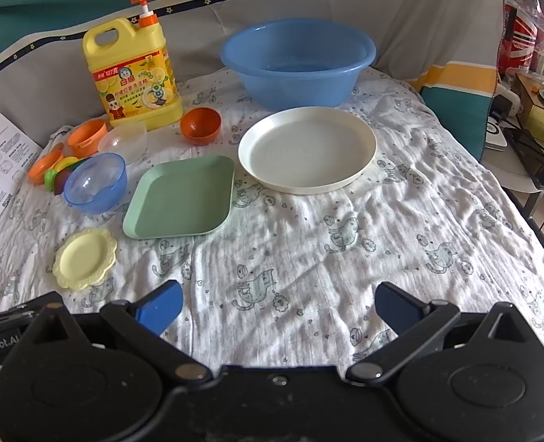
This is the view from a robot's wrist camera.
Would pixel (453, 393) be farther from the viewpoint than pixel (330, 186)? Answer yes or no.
No.
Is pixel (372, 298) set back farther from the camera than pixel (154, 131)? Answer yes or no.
No.
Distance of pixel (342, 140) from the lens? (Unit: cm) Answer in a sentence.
In camera coordinates, pixel (342, 140) has a depth of 41.3 cm.
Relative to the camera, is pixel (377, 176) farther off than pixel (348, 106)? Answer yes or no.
No.
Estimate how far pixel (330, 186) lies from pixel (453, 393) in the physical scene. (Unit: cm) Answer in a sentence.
The distance separating pixel (453, 393) and pixel (330, 186) is roughly 30.2 cm.
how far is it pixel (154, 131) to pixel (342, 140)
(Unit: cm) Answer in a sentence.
Pixel (154, 131) and pixel (342, 140) are 33.6 cm apart.
